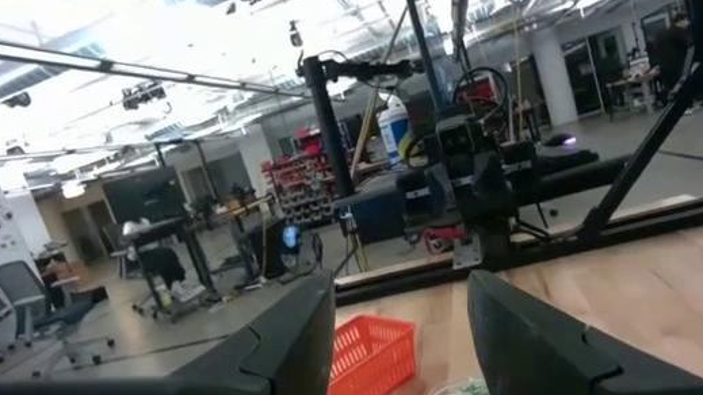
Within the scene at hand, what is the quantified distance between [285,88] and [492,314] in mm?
4484

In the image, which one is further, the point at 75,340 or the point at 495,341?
the point at 75,340

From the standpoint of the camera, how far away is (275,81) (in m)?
4.371

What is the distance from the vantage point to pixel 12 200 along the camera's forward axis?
4181 mm

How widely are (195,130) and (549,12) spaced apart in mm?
3484

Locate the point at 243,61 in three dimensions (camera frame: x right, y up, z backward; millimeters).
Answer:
(-1051, 1321, -4342)

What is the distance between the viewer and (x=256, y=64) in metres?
4.345

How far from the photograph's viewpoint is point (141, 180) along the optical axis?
3.933 metres

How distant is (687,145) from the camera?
3.217m

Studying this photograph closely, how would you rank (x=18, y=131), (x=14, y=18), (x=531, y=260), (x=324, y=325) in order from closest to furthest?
(x=324, y=325), (x=531, y=260), (x=14, y=18), (x=18, y=131)

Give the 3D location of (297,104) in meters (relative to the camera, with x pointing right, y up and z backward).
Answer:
(-0.523, 0.898, -4.320)

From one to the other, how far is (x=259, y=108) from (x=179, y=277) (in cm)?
178.6

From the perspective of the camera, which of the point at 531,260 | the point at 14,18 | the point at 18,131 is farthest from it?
the point at 18,131

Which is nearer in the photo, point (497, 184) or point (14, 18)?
point (497, 184)

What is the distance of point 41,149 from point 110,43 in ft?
4.411

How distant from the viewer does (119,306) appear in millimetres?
4488

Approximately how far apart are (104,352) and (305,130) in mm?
2573

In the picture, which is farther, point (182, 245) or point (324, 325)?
point (182, 245)

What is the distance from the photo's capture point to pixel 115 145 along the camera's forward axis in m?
4.383

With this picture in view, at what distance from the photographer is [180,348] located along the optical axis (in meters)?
3.120

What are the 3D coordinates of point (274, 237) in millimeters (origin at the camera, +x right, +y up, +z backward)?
(-670, -350, -3838)

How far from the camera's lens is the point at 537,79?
3921 millimetres

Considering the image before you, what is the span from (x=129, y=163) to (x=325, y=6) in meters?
2.450
